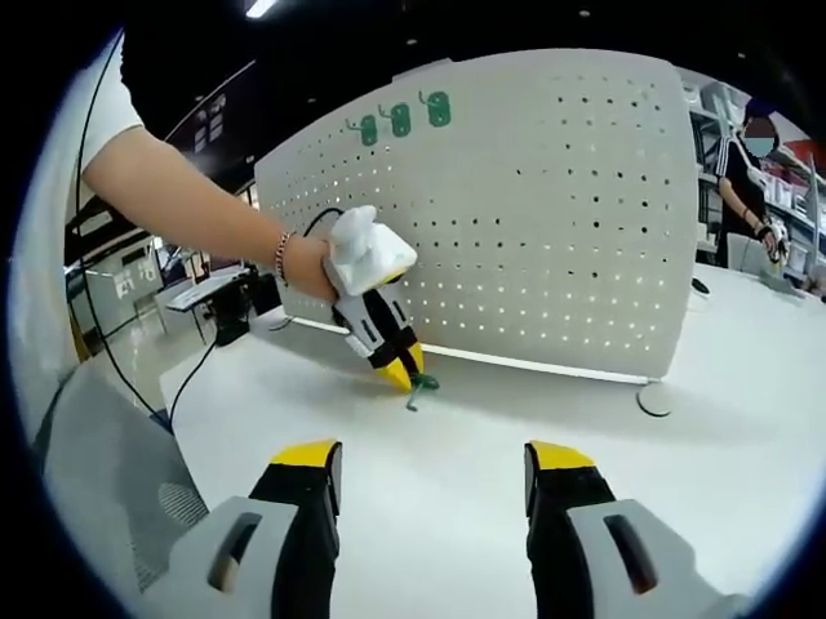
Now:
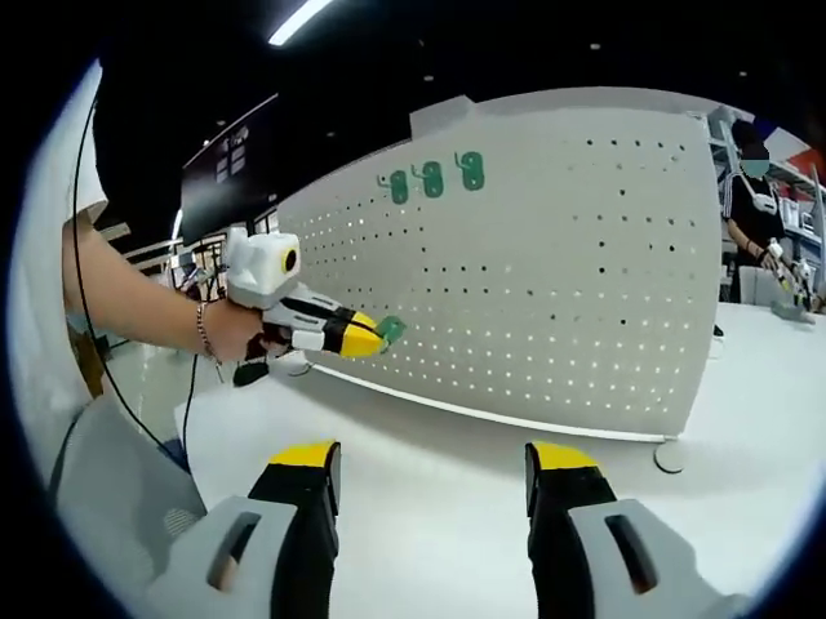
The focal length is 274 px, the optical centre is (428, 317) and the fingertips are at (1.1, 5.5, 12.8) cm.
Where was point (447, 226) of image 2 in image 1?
[416, 164]
